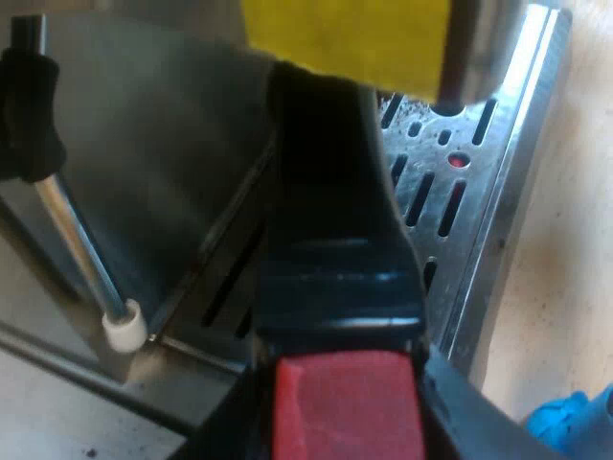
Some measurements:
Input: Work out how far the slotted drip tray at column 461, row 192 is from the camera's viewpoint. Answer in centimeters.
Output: 28.2 cm.
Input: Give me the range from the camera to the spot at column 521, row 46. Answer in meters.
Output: 0.343 m.
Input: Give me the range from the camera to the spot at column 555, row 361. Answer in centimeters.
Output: 28.8 cm.
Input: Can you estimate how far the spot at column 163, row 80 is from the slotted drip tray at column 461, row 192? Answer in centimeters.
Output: 15.1 cm.
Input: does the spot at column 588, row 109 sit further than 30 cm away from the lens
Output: Yes.
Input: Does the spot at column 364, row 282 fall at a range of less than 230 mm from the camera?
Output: Yes.
